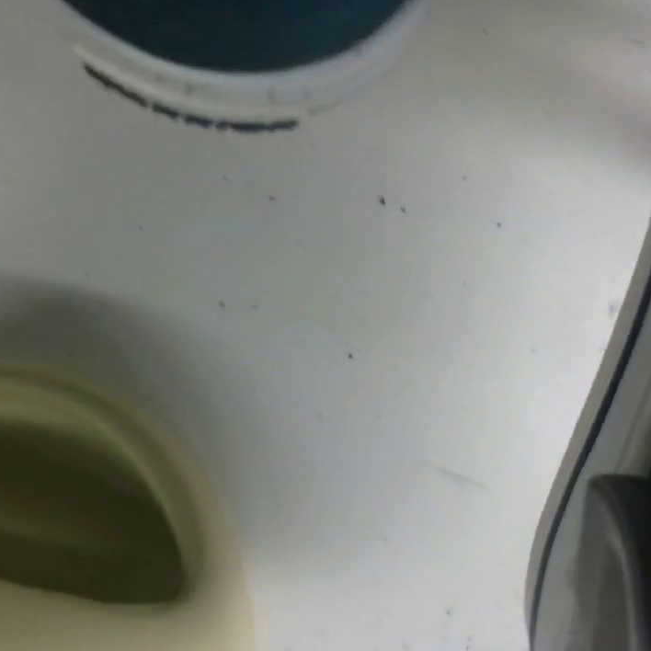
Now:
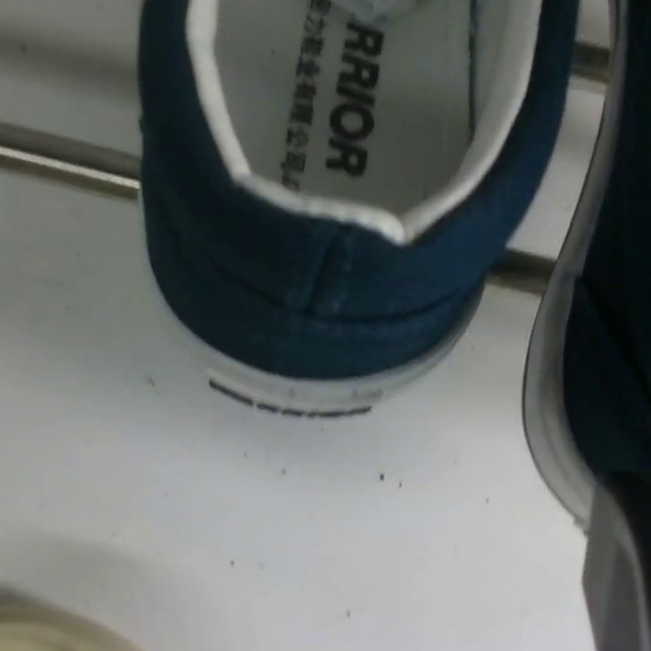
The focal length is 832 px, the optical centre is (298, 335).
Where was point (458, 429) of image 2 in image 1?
[476, 142]
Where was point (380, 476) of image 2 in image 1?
[385, 199]
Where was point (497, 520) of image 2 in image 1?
[516, 245]
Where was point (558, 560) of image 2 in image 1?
[580, 286]
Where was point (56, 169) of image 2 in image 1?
out of view
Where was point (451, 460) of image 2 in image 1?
[467, 178]
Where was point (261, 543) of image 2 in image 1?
[253, 278]
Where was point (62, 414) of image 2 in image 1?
[8, 133]
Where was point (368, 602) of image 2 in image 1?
[372, 336]
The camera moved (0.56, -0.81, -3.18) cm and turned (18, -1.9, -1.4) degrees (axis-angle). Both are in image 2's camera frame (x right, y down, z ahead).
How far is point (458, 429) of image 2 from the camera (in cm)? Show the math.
Match in image 1: (476, 142)
Lens distortion: small
With the camera's turn undone = (476, 142) rotated by (-18, 1.9, 1.4) degrees = (503, 411)
Disparity in x = 503 - 458 = 45 px
Pixels from centre = 503 - 298 = 205 px
Depth = (focal length × move right - pixels from centre × move ahead) / disparity = (832 × 0.56 - 205 × (-3.18)) / 45 = (465.92 - (-651.9)) / 45 = 1117.82 / 45 = 24.8 cm
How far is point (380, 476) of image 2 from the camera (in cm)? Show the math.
Match in image 1: (385, 199)
Lens distortion: small
With the camera's turn undone = (385, 199) rotated by (-18, 1.9, 1.4) degrees = (413, 465)
Disparity in x = 413 - 380 = 33 px
Pixels from centre = 413 - 298 = 115 px
Depth = (focal length × move right - pixels from centre × move ahead) / disparity = (832 × 0.56 - 115 × (-3.18)) / 33 = (465.92 - (-365.7)) / 33 = 831.62 / 33 = 25.2 cm
